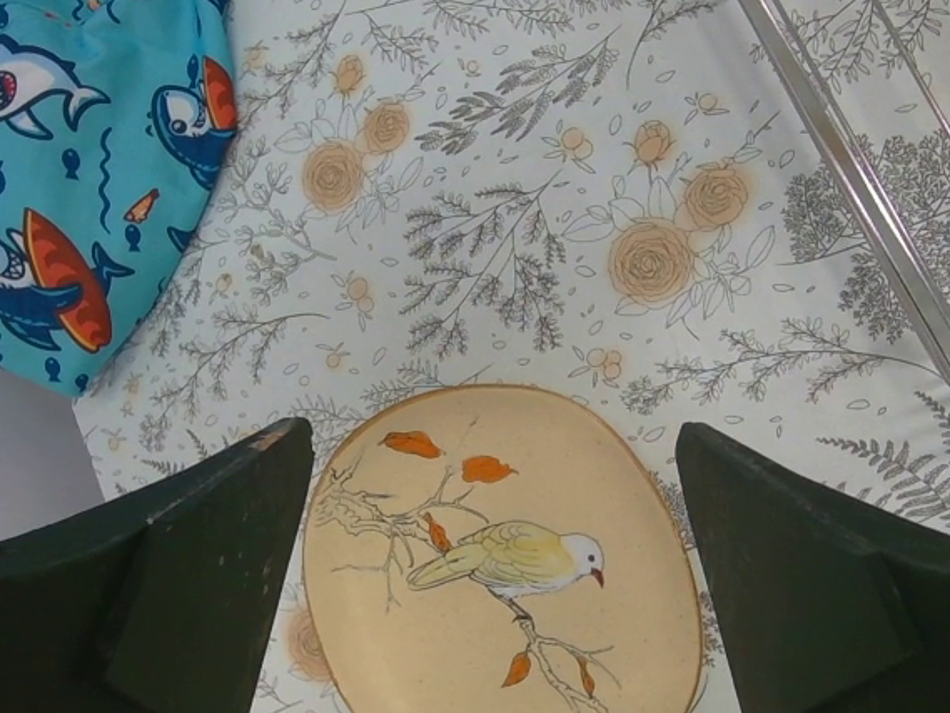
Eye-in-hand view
Q1. From the camera's view, to reach the tan bird plate located at (503, 593), which way must the shark-patterned blue cloth located at (106, 91) travel horizontally?
A1. Right

Q2. which way from the bird motif are the jaws in the image, right or left?
A2. Left

Q3. When the shark-patterned blue cloth located at (106, 91) is moved to the tan bird plate located at (503, 593), is the motion up or down in the image?
A3. Down

Q4. When the shark-patterned blue cloth located at (106, 91) is moved to the bird motif, is the motion up or down in the image?
A4. Down

